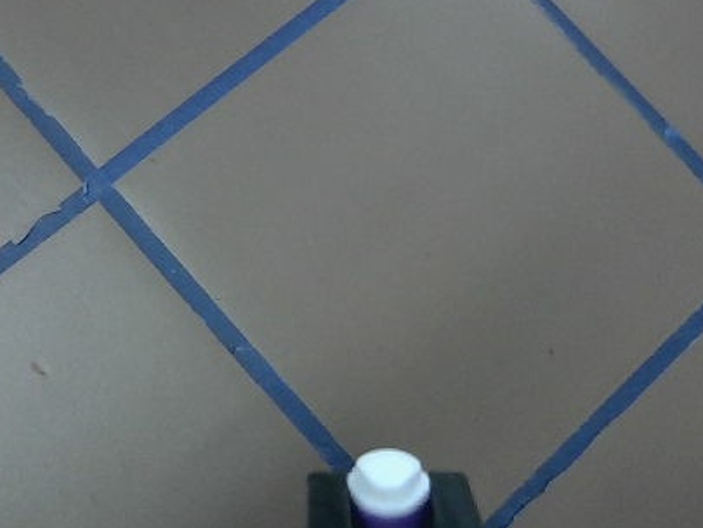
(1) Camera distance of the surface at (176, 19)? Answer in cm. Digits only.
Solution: 40.0
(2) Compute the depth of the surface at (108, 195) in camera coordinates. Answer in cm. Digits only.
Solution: 38.0
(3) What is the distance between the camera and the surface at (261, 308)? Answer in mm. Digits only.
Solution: 381
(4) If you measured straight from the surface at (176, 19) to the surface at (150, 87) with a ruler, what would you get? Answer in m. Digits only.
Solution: 0.039
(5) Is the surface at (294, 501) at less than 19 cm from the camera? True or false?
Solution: False
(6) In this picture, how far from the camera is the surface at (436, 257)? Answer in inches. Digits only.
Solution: 15.7
